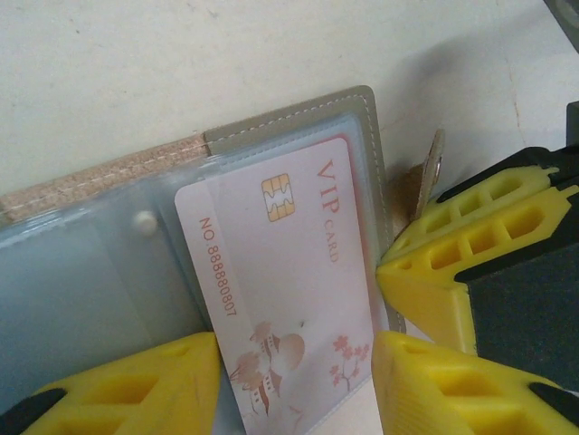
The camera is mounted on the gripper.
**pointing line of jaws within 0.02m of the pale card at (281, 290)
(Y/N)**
Y

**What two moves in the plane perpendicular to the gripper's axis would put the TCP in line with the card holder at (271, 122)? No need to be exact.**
It's 1cm left and 5cm up in the gripper's frame.

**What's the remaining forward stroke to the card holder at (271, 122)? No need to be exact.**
Roughly 3cm ahead of the tips.

